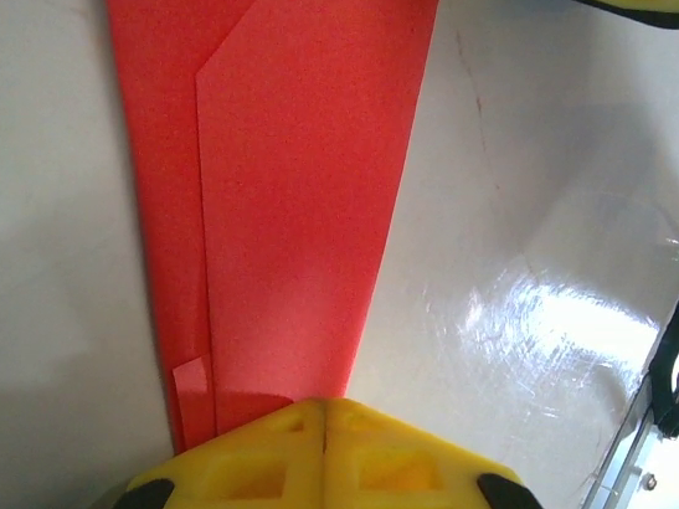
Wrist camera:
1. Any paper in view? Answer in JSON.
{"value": true}
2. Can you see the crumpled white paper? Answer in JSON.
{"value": false}
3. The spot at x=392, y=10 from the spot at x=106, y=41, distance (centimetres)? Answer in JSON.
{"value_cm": 5.4}
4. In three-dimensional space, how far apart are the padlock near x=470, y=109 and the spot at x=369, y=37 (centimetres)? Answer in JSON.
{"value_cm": null}
